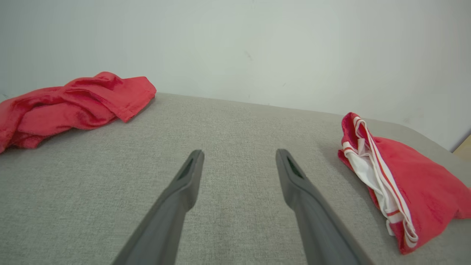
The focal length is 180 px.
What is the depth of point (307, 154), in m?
0.284
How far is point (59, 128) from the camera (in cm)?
21.7
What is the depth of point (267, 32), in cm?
61.5
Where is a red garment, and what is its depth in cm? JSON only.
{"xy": [82, 105], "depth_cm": 24.1}
